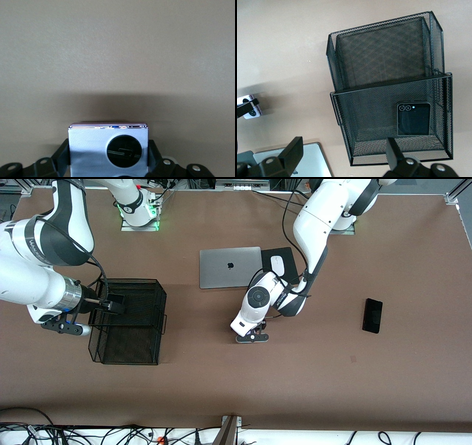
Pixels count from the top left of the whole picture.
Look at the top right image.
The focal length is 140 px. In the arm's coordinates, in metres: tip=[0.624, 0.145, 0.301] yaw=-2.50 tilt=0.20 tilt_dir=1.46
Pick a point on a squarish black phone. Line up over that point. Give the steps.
Squarish black phone: at (413, 118)
Spot straight below the gripper: (363, 83)
Error right in the picture ≈ 0.121 m
Error up in the picture ≈ -0.049 m
Picture right, in the arm's axes = (cos(yaw), sin(yaw)) = (cos(-2.50), sin(-2.50)) = (-0.801, -0.598)
Picture up, in the arm's axes = (-sin(yaw), cos(yaw)) = (0.598, -0.801)
Move = error right × picture right + error up × picture up = 0.121 × (-0.801, -0.598) + (-0.049) × (0.598, -0.801) = (-0.126, -0.033) m
Goal = tip + move = (0.624, 0.145) + (-0.126, -0.033) = (0.498, 0.112) m
Length of the move = √((-0.126)² + (-0.033)²) = 0.130 m
Lined up before the move (within 0.02 m)? 0.130 ≥ 0.02, so no
